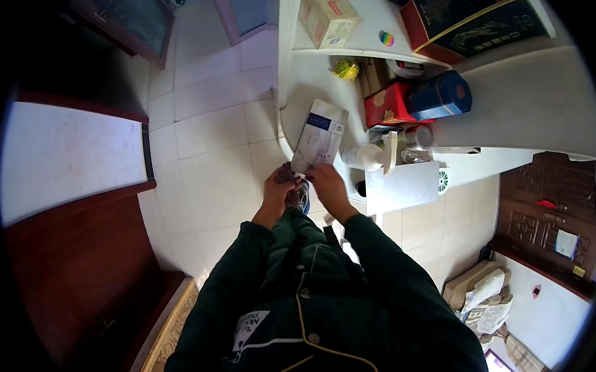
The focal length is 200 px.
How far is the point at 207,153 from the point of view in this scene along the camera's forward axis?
1.370 metres

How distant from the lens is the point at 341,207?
0.433 metres

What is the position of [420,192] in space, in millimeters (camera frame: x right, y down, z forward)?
(386, 19, 546)

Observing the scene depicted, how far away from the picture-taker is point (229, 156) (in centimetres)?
140.4

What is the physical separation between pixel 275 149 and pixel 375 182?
0.990m

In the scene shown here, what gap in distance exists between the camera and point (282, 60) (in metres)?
0.525

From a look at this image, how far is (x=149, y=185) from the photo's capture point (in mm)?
1277

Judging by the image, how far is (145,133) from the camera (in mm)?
1205

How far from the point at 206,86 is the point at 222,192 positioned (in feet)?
2.758

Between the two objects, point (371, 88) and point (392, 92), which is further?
point (371, 88)

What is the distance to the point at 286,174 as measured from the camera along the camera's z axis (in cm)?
47.1

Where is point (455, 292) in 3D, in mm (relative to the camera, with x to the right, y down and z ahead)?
(1991, 1353, 1690)

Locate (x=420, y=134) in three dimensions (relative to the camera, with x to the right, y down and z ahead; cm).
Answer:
(31.7, -13.6, 44.1)

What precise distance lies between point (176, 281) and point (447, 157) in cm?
211.1

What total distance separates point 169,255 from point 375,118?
175.1 centimetres

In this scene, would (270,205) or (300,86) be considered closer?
(270,205)

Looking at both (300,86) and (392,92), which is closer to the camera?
(392,92)

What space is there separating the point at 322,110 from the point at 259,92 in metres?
1.061

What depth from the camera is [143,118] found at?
1222 millimetres

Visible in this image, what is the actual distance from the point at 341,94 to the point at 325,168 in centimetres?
27.5

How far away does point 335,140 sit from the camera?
50.2 cm
